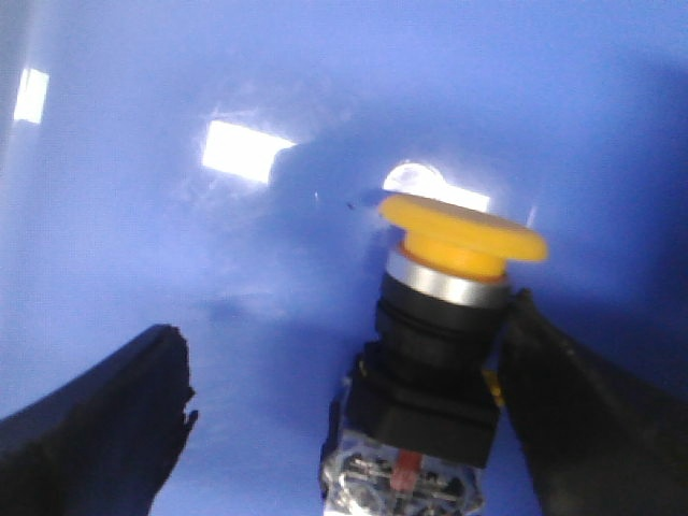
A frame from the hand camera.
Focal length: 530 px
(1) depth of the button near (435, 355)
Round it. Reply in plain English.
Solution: That's 11cm.
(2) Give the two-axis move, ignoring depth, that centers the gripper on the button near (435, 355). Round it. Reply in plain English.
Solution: Move 2cm right and 1cm up to align with the button near (435, 355).
